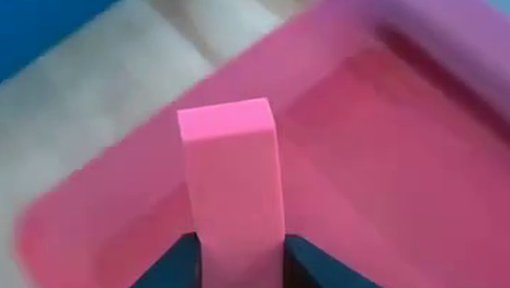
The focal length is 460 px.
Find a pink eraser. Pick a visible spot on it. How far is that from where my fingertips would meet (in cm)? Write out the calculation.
Where the fingertips would meet: at (248, 254), depth ≈ 10.9 cm
Pink eraser: at (230, 146), depth ≈ 9.2 cm
Forward = object depth - fingertip depth = 9.2 - 10.9 = -1.7 cm
Right of the fingertips ≈ -0.5 cm
Down from the fingertips ≈ -2.5 cm
Total distance = sqrt(forward^2 + right^2 + down^2) = sqrt((-1.7)^2 + (-0.5)^2 + (-2.5)^2) = 3.1 cm
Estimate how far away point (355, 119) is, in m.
0.29
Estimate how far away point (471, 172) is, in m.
0.27
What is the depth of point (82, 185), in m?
0.22
